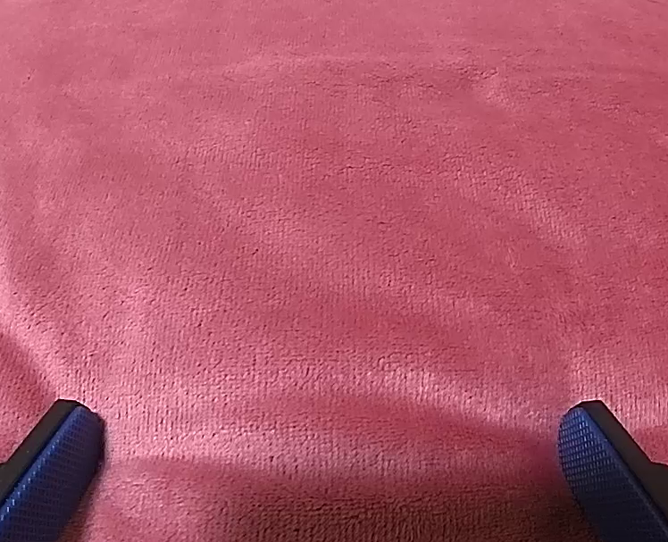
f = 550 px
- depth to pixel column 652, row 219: 0.131 m.
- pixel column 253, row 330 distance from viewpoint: 0.116 m.
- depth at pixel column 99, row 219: 0.134 m.
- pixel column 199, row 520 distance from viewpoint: 0.094 m.
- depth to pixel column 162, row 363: 0.112 m.
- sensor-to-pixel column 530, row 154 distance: 0.144 m.
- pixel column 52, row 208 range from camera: 0.137 m.
